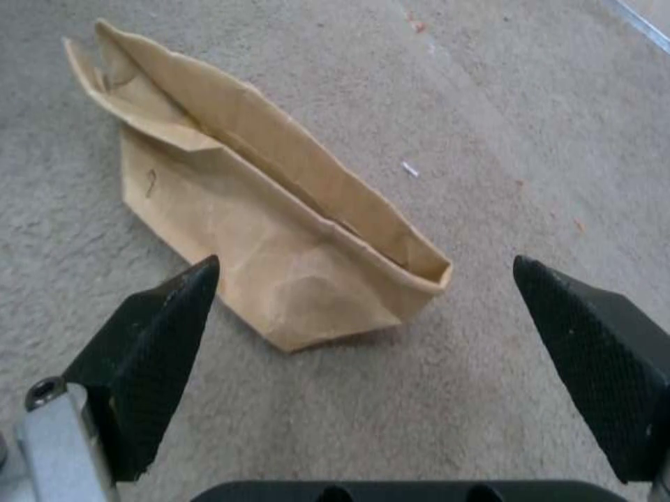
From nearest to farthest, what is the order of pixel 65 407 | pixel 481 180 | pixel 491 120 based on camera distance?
pixel 65 407 < pixel 481 180 < pixel 491 120

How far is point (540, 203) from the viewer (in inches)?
10.85

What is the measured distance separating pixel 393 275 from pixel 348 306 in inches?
1.07

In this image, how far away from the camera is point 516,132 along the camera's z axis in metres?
0.315

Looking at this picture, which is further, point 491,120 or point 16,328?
point 491,120

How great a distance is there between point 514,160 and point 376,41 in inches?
6.02

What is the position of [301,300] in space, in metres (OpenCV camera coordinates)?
(-0.016, 0.019, 0.171)

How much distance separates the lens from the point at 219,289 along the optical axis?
0.570 feet

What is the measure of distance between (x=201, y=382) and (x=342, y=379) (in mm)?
69

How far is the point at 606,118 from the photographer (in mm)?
364

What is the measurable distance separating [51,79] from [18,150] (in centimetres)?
4.9

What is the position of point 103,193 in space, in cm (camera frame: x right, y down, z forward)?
(-13.2, -2.5, 19.4)

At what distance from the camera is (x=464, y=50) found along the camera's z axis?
1.192 ft

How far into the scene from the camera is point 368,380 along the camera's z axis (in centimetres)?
18.0

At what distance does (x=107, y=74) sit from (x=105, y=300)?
108mm

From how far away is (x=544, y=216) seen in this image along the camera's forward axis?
26.9cm

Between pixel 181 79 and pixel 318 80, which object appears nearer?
pixel 181 79

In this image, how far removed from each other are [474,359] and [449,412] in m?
0.032

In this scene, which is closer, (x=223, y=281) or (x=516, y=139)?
(x=223, y=281)

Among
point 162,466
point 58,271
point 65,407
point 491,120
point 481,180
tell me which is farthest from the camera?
point 491,120

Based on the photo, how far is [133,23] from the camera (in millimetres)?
262

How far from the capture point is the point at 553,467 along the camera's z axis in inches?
6.99

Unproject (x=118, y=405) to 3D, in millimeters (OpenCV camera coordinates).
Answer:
(-44, 24, 70)
